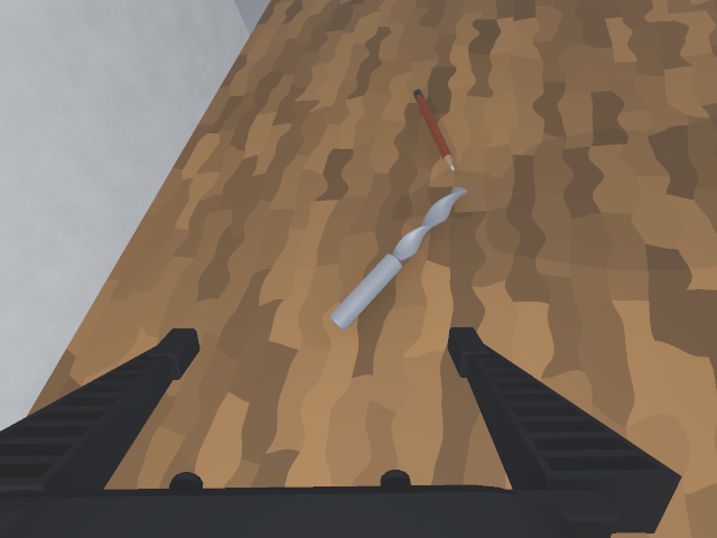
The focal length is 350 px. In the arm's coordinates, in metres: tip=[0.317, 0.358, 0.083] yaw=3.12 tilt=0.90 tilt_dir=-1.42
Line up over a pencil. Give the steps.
Pencil: at (434, 128)
Spot straight below the gripper: (366, 383)
Gap right in the image ≈ 0.058 m
Gap up in the image ≈ 0.186 m
Image right, in the arm's axes = (cos(yaw), sin(yaw)) = (cos(3.12), sin(3.12)) = (-1.000, 0.022)
Image up, in the arm's axes = (-sin(yaw), cos(yaw)) = (-0.022, -1.000)
Move = gap right · image right + gap up · image up = 0.058 · (-1.000, 0.022) + 0.186 · (-0.022, -1.000) = (-0.062, -0.185) m
Goal = tip + move = (0.317, 0.358) + (-0.062, -0.185) = (0.255, 0.173) m
Length of the move = √((-0.062)² + (-0.185)²) = 0.195 m
Lined up before moving (within 0.02 m)? 0.195 ≥ 0.02, so no
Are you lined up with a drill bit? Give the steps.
Drill bit: at (392, 263)
Spot straight below the gripper: (366, 383)
Gap right in the image ≈ 0.020 m
Gap up in the image ≈ 0.067 m
Image right, in the arm's axes = (cos(yaw), sin(yaw)) = (cos(3.12), sin(3.12)) = (-1.000, 0.022)
Image up, in the arm's axes = (-sin(yaw), cos(yaw)) = (-0.022, -1.000)
Move = gap right · image right + gap up · image up = 0.020 · (-1.000, 0.022) + 0.067 · (-0.022, -1.000) = (-0.021, -0.067) m
Goal = tip + move = (0.317, 0.358) + (-0.021, -0.067) = (0.296, 0.291) m
Length of the move = √((-0.021)² + (-0.067)²) = 0.070 m
Lined up (within 0.02 m)? 0.070 ≥ 0.02, so no
